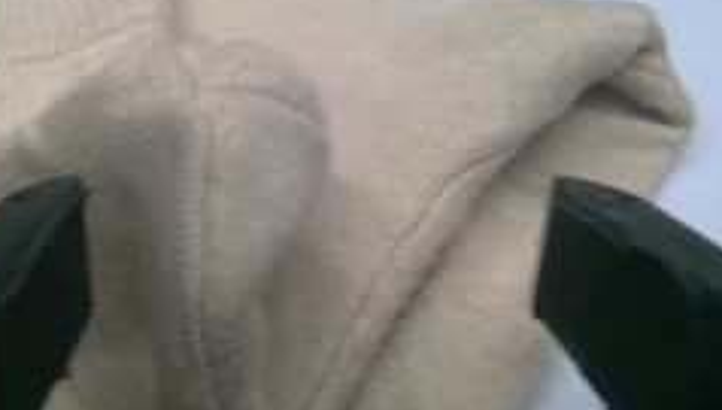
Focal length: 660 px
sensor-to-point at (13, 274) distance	69 millimetres
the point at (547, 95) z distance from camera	174 millimetres
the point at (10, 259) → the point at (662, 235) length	77 millimetres
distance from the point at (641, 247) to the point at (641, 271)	3 millimetres
